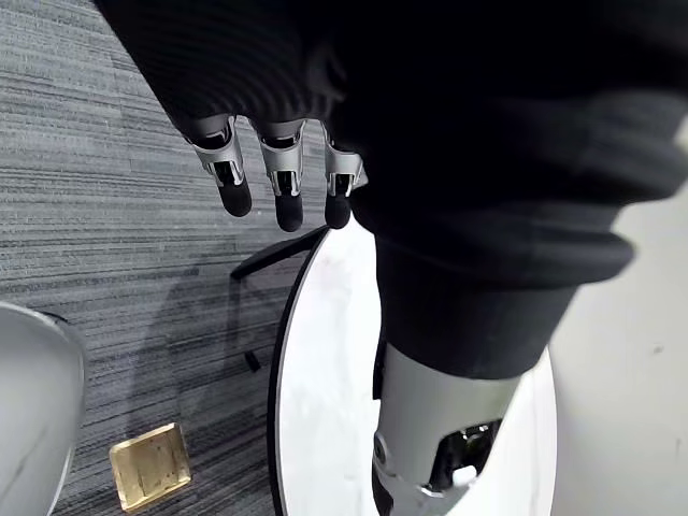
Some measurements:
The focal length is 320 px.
Q: depth of the point at (608, 295) relative to the point at (530, 367), how much more
1. 71 cm
2. 108 cm
3. 164 cm
4. 249 cm
A: 1
Q: depth of the point at (170, 253) relative to the point at (300, 108), how much more
1. 61 cm
2. 34 cm
3. 110 cm
4. 197 cm
A: 1
Q: depth of the point at (214, 487) relative to the point at (424, 455), how much more
1. 103 cm
2. 20 cm
3. 60 cm
4. 35 cm
A: 3
